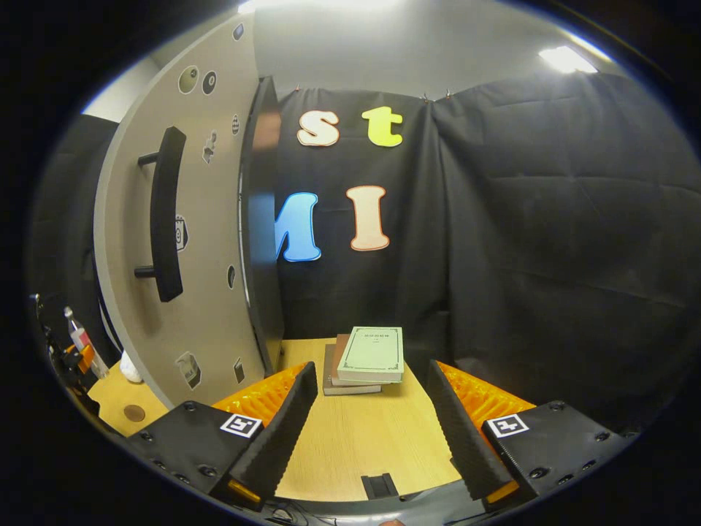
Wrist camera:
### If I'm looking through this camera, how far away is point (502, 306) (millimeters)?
696 mm

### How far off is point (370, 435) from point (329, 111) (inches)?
52.4 in

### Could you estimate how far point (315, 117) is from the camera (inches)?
34.3 in

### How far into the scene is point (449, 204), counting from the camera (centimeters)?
80.8 cm

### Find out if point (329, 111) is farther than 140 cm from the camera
No

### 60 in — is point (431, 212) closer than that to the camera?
Yes

